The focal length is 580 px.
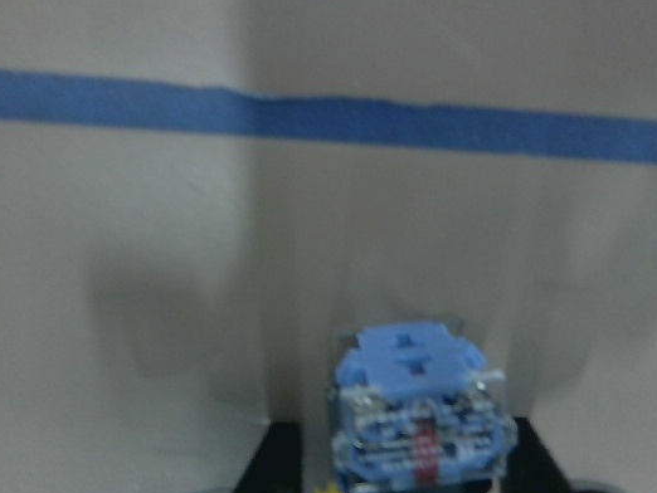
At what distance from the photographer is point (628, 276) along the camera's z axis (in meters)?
0.142

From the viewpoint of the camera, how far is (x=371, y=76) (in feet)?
0.404

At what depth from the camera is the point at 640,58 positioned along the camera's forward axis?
12.6 cm

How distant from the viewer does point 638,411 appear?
15.7 cm

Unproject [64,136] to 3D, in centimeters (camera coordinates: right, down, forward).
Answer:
(-5.5, -2.3, 12.5)

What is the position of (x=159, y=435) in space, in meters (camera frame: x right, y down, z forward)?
(-0.043, 0.048, 0.150)

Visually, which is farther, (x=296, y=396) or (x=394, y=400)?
(x=296, y=396)

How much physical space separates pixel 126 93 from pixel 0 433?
0.090 m

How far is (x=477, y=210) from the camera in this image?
13.4 cm

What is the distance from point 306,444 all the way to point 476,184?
0.263ft

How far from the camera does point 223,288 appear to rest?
0.137m

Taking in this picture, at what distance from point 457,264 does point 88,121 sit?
0.288 feet

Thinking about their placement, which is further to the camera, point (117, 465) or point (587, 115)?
point (117, 465)

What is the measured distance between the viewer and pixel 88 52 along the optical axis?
4.69 inches

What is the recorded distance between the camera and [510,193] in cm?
13.3

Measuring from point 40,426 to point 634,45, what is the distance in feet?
0.544

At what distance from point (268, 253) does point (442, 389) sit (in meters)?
0.049

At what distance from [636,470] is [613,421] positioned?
0.78 inches

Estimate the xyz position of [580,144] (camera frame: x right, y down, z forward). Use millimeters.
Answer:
(57, -23, 131)

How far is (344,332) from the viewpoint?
142mm

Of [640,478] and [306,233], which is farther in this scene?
[640,478]
